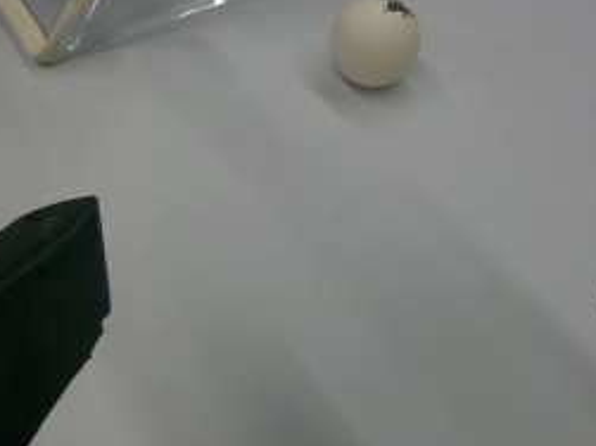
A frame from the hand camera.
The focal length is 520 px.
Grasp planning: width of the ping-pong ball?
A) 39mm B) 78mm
A
